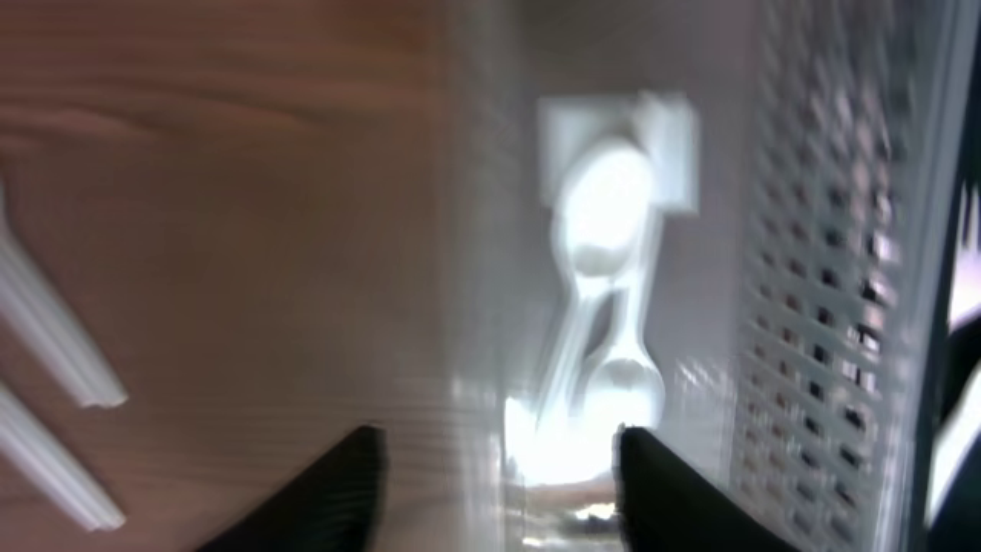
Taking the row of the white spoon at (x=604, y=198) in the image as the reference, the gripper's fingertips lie below it.
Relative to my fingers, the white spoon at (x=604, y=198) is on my right.
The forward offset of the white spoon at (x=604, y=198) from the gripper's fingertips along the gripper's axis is 143 mm.
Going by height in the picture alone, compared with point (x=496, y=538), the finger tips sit higher.
